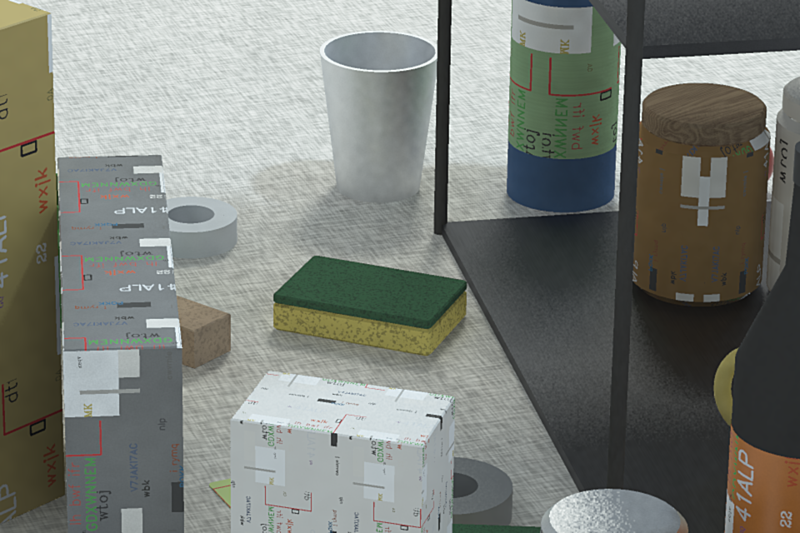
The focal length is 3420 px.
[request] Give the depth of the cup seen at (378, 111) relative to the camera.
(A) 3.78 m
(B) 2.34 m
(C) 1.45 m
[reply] (B)
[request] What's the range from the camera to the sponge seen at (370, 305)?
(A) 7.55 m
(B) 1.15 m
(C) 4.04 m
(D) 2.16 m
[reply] (D)
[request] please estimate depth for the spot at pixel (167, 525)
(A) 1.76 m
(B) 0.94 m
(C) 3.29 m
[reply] (A)
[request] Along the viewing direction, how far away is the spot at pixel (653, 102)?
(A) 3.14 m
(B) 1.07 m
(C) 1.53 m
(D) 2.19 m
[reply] (D)
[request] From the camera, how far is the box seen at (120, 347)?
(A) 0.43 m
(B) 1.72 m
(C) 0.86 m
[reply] (B)
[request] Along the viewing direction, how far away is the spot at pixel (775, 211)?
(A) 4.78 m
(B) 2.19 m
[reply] (B)
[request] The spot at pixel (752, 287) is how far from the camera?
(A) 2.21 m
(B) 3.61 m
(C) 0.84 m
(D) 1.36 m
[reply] (A)
